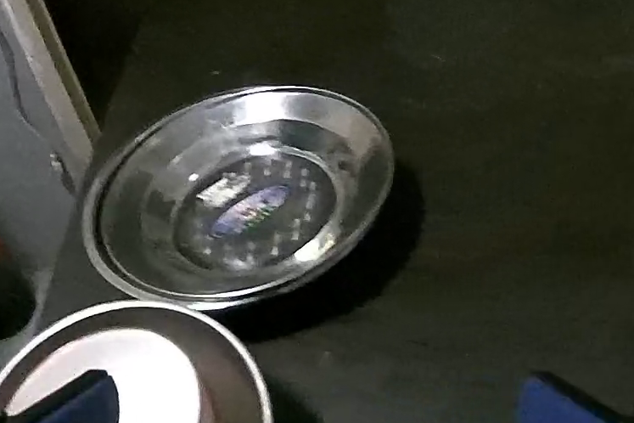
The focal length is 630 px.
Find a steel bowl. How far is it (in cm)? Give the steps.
Pixel: (252, 188)
Edge pixels: (86, 248), (390, 146)
Size in the image = sqrt((390 - 86)^2 + (248 - 146)^2) = 321 px
Real size: about 16.8 cm
Depth = focal length * real size / size in the image = 630 * 16.8 / 321 = 33.0 cm
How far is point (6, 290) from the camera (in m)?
1.270
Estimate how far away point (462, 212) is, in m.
0.333
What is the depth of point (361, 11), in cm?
50.2
